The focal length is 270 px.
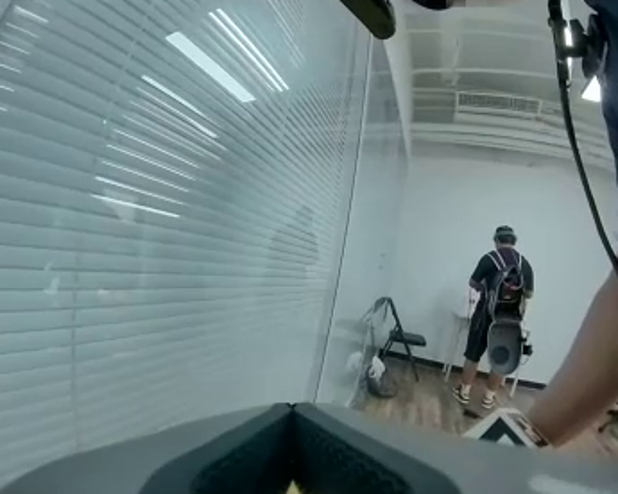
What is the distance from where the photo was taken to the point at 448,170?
3215mm

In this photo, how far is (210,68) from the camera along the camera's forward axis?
38.8cm

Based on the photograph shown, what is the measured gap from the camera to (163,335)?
373mm

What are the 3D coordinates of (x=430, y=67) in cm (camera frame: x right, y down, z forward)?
(147.1, -213.8, 281.0)

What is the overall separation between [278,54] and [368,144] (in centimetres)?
86.1

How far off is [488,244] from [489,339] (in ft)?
4.42

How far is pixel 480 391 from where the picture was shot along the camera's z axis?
2400 mm

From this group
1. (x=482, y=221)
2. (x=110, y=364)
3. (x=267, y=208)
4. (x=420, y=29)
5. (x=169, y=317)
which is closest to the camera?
(x=110, y=364)

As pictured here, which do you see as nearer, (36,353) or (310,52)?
(36,353)

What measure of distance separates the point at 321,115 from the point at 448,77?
116.12 inches

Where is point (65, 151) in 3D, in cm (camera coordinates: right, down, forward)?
(-25.3, -10.7, 21.4)

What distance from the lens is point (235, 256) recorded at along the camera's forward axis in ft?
1.72

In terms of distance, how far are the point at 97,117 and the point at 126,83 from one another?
0.201 feet

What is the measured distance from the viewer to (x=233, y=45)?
1.401 feet

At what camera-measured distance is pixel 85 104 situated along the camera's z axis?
223mm

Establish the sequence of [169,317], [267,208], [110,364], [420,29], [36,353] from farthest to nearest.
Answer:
[420,29] > [267,208] > [169,317] > [110,364] > [36,353]

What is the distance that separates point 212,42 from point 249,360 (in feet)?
2.22

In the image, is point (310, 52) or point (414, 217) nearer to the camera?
point (310, 52)

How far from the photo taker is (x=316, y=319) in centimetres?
99.2

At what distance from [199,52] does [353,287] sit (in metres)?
1.26

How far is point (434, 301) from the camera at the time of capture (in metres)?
3.10

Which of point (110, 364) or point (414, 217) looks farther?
point (414, 217)

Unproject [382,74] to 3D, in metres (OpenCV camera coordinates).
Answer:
(0.464, -1.061, 1.510)
